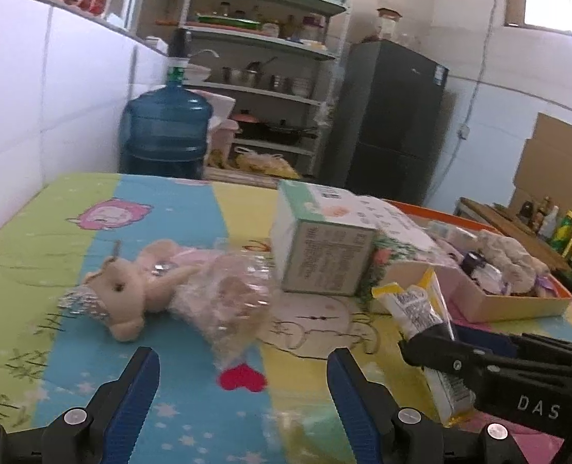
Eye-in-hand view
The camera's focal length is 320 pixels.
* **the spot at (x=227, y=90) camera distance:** 2027 mm
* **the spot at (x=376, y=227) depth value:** 240 mm
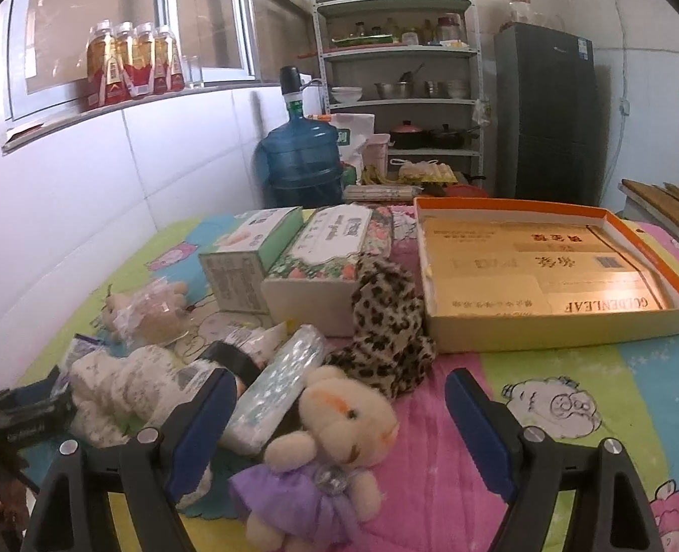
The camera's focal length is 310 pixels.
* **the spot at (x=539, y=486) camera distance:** 48 mm
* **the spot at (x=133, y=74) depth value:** 398 mm
